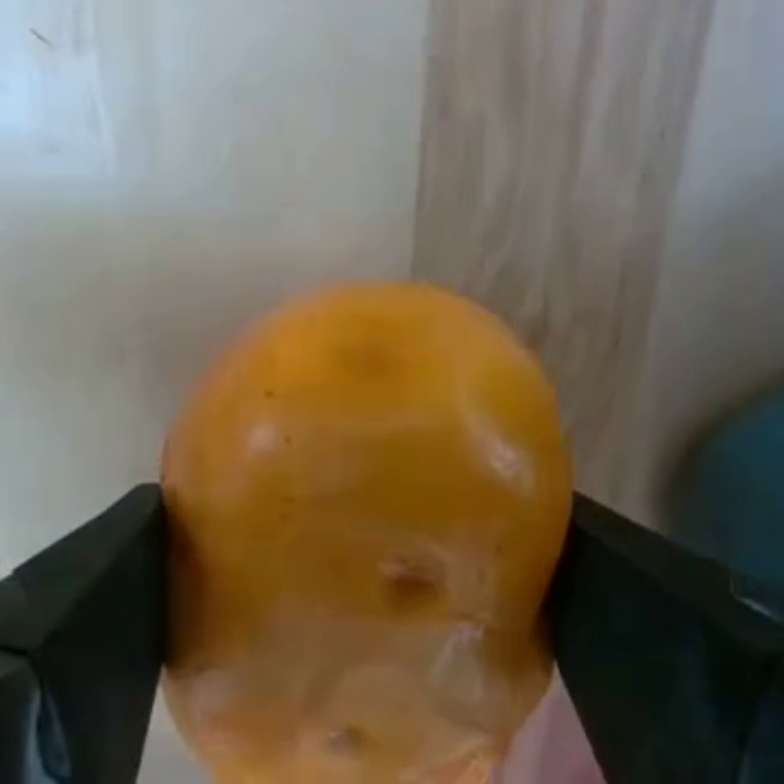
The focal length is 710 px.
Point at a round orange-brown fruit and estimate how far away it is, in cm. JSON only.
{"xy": [364, 471], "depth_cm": 8.2}
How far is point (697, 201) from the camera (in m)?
0.127
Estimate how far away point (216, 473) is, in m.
0.088
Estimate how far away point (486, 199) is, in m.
0.125
